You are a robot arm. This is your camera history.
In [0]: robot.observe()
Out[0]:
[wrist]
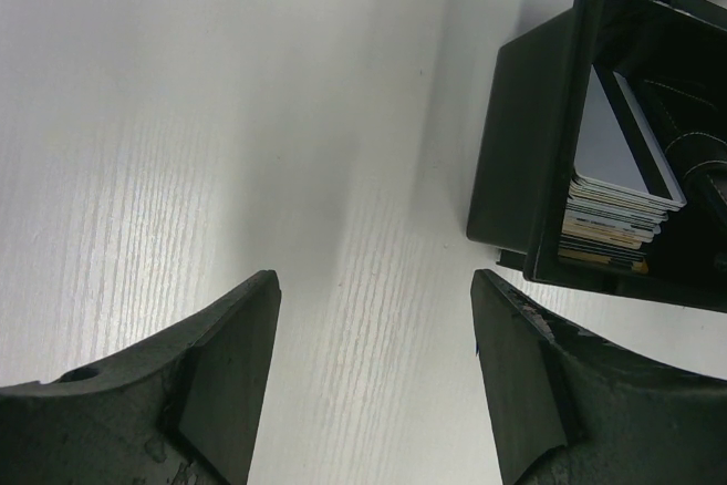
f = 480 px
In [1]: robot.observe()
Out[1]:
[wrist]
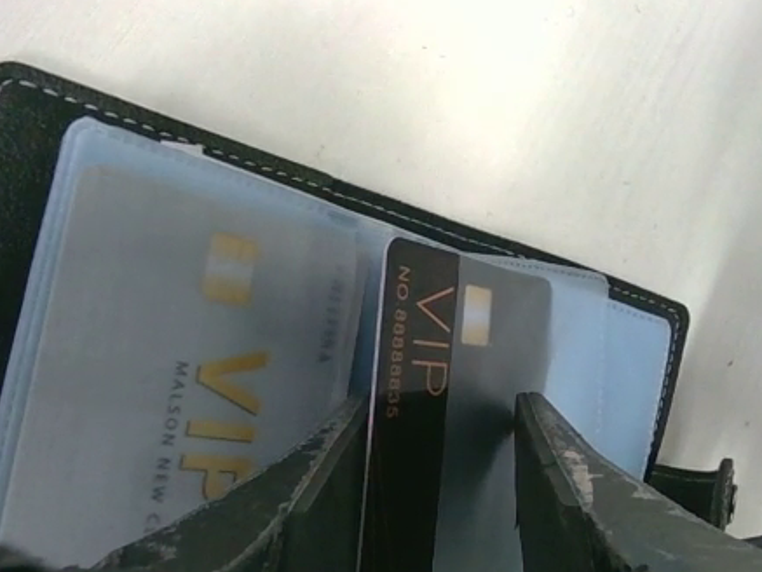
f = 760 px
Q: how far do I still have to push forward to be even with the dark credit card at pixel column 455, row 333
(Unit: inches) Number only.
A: 0.3
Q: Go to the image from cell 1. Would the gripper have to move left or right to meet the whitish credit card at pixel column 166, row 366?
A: left
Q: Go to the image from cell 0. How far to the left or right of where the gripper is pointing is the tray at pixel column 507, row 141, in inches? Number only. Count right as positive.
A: 2.4
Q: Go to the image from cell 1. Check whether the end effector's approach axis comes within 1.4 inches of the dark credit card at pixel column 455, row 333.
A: yes
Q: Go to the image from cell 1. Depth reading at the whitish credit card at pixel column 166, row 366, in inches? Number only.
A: 4.9
